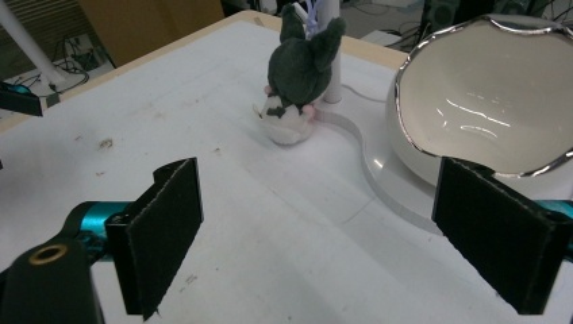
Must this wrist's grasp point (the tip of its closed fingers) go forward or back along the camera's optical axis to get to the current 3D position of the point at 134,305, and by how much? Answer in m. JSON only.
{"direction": "back", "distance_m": 0.046}

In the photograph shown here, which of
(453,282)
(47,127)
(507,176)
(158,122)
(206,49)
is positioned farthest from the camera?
(206,49)

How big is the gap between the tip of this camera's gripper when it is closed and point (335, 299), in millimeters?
124

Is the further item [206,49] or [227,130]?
[206,49]

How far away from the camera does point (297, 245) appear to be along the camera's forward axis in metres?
0.230

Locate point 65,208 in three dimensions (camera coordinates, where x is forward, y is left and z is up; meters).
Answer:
(0.301, 0.228, -0.049)

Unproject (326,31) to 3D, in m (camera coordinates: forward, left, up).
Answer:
(0.237, -0.033, 0.105)

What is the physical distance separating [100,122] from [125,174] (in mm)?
136

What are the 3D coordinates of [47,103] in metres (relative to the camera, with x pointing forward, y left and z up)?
(0.505, 0.413, 0.101)

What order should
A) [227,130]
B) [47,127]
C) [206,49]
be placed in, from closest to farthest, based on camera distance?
[227,130] → [47,127] → [206,49]

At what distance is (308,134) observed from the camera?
12.21 inches

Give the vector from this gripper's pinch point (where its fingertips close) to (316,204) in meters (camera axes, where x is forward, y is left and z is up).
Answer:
(0.141, -0.018, -0.031)

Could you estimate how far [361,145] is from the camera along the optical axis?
0.285 meters

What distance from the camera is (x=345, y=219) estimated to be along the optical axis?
23.9cm

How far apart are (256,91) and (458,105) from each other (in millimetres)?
244

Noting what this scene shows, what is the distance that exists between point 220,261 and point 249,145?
0.437 ft

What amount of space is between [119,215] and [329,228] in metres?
0.187

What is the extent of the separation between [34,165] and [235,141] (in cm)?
26.0

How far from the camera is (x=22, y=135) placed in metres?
0.416

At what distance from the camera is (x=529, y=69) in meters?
0.218

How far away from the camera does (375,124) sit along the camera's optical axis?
0.297 metres

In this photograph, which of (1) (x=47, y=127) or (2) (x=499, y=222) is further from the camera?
(1) (x=47, y=127)

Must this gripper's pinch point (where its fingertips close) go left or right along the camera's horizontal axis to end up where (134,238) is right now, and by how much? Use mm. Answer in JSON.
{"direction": "left", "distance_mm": 42}

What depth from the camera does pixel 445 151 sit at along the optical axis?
0.237m

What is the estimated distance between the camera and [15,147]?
1.303 ft

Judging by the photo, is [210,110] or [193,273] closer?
[193,273]

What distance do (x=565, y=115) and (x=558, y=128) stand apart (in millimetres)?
11
